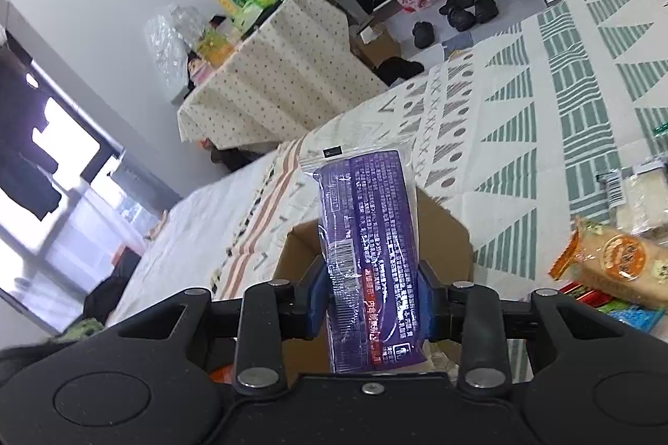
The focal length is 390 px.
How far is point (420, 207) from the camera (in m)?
0.276
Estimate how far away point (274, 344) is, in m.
0.066
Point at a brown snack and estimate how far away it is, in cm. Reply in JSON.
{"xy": [636, 270], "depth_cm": 18.7}
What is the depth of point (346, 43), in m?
1.079
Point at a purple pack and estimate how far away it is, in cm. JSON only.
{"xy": [368, 225], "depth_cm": 12.9}
